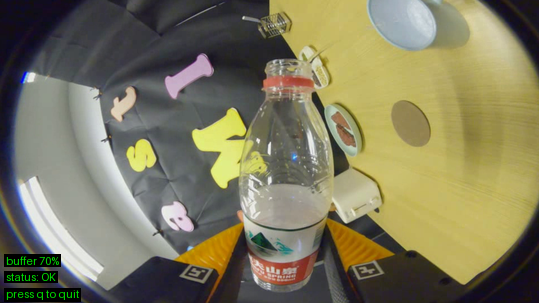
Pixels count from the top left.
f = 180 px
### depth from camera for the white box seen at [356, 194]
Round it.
From the lens, the white box seen at [356, 194] is about 50cm away.

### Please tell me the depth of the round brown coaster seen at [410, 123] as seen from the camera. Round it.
The depth of the round brown coaster seen at [410, 123] is 29cm.

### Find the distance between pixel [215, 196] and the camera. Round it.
The z-distance from the camera to pixel [215, 196] is 93cm.

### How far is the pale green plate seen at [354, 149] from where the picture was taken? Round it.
Seen from the camera, the pale green plate seen at [354, 149] lies at a depth of 56cm.

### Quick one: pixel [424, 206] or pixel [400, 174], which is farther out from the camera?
When pixel [400, 174] and pixel [424, 206] are compared by camera distance, the farther is pixel [400, 174].

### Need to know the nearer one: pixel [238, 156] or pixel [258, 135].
In the comparison between pixel [238, 156] and pixel [258, 135], the closer to the camera is pixel [258, 135].

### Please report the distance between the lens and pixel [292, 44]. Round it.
The depth of pixel [292, 44] is 62cm.

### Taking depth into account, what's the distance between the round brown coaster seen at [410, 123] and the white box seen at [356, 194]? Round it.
The distance separating the round brown coaster seen at [410, 123] and the white box seen at [356, 194] is roughly 31cm.

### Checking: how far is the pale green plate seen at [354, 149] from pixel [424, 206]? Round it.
The segment joining the pale green plate seen at [354, 149] and pixel [424, 206] has a length of 32cm.

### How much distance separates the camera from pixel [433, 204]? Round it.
From the look of it, pixel [433, 204] is 29cm from the camera.

